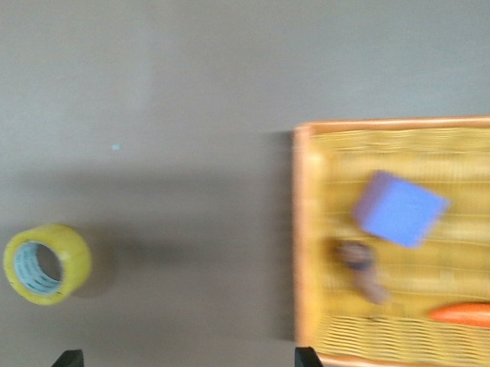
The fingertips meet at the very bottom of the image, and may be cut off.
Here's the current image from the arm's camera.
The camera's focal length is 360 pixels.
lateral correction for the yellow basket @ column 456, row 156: Right.
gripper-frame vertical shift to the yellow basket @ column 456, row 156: 0.11 metres up.
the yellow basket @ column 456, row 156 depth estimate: 0.41 metres.
